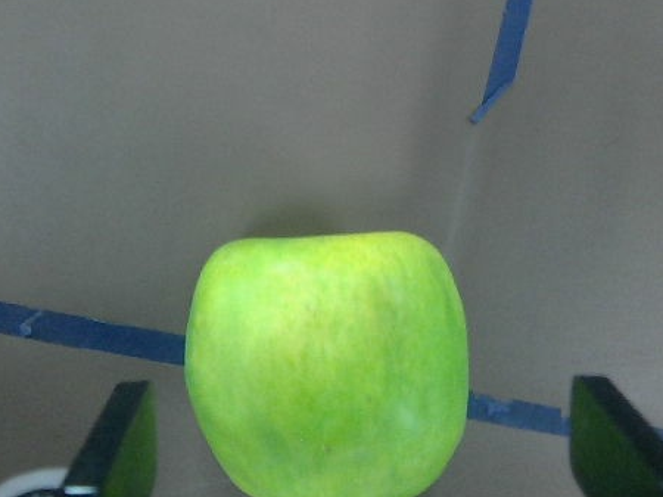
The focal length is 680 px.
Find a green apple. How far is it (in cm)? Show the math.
Location: (327, 341)
Endpoints: (186, 365), (467, 365)
Span in the image = 467 - 186 = 281 px
Physical span ≈ 8.1 cm
Depth = focal length * physical span / span in the image = 680 * 8.1 / 281 = 19.6 cm
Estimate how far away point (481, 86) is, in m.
0.246
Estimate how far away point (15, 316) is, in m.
0.218
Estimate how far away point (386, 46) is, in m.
0.240
